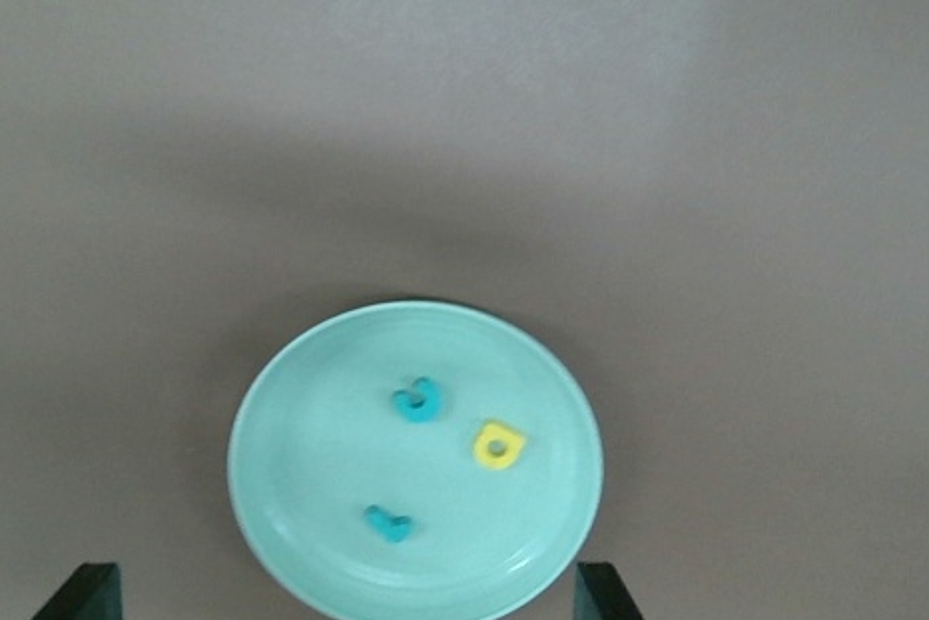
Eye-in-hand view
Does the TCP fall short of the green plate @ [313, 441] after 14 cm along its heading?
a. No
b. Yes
b. Yes
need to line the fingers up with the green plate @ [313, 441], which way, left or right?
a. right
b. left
b. left
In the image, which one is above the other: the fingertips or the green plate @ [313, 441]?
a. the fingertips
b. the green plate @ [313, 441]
b. the green plate @ [313, 441]
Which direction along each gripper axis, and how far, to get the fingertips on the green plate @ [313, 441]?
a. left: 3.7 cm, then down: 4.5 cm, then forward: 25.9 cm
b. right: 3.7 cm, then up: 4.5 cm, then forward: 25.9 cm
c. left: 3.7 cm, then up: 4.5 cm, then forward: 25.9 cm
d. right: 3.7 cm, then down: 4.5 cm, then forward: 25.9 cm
a. left: 3.7 cm, then down: 4.5 cm, then forward: 25.9 cm
